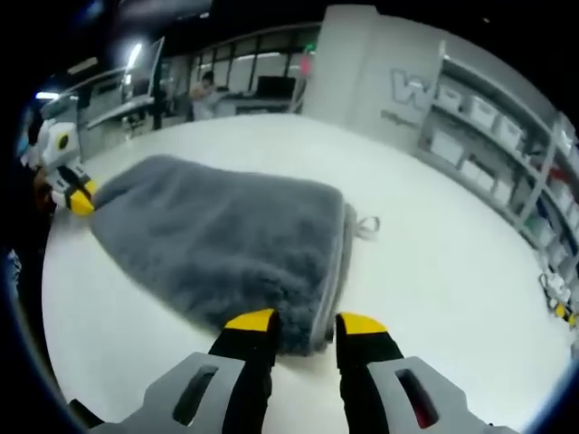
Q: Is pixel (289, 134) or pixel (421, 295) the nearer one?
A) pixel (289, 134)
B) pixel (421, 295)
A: B
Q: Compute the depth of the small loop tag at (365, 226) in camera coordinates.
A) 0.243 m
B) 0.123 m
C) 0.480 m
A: A
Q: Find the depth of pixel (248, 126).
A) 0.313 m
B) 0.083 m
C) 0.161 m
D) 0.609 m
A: D
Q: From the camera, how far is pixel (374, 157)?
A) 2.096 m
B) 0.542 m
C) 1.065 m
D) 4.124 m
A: B
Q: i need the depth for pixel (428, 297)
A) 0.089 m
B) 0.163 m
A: B
